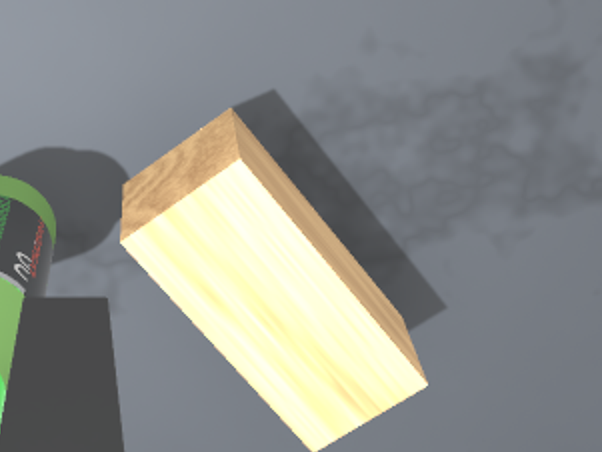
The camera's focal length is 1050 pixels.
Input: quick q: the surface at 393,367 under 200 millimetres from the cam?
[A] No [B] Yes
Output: [A] No
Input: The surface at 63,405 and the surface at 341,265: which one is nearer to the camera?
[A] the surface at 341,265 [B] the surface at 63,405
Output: [B] the surface at 63,405
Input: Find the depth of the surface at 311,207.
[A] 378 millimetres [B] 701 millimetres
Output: [A] 378 millimetres
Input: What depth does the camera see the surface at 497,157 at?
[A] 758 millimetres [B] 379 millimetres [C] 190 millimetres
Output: [B] 379 millimetres
